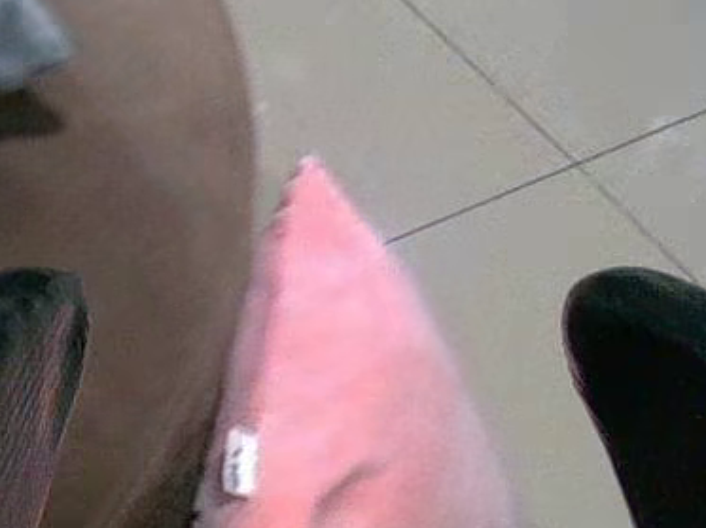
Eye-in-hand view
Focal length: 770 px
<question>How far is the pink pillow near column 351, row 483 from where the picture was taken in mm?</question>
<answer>384 mm</answer>
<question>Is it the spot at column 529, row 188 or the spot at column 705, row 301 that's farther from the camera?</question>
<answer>the spot at column 529, row 188</answer>
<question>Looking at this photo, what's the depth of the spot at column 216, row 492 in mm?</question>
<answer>378 mm</answer>
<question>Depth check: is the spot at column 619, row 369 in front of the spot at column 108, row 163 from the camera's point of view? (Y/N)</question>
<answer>Y</answer>
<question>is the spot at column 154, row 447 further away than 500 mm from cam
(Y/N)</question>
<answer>N</answer>
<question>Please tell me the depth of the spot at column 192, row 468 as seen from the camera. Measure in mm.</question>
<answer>390 mm</answer>
